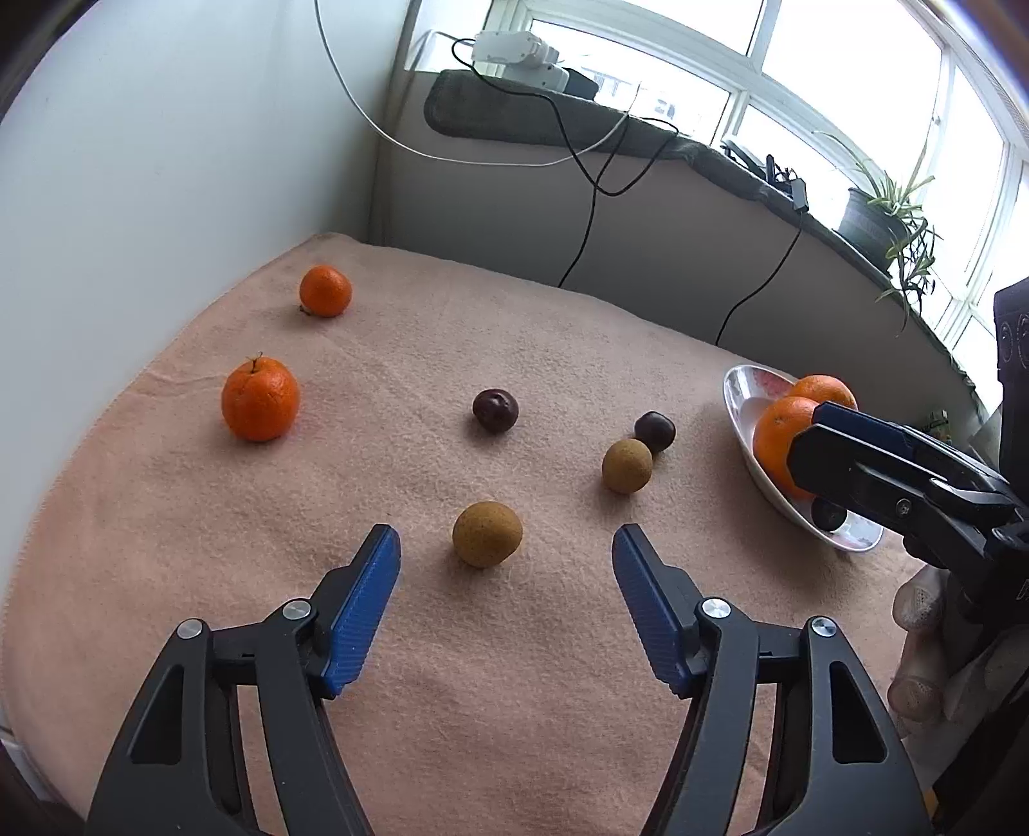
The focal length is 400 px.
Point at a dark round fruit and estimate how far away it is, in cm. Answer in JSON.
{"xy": [494, 408], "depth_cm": 19.9}
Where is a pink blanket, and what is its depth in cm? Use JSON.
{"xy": [505, 703], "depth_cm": 11.3}
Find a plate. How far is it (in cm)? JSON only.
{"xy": [752, 387], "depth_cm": 27.5}
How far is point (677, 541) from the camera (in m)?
0.183
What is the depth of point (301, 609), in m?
0.070
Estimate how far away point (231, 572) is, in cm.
11.7
